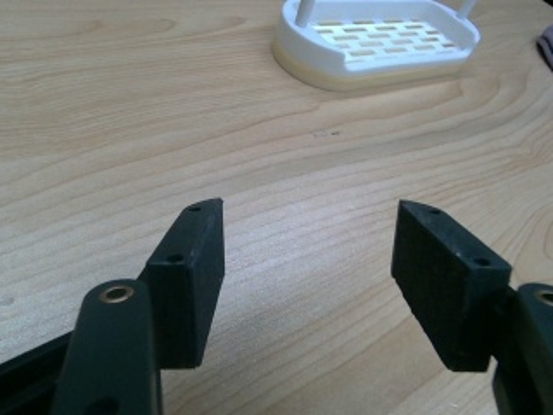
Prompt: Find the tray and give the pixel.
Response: <377, 47>

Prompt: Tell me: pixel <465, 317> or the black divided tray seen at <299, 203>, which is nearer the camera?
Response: no black divided tray in view

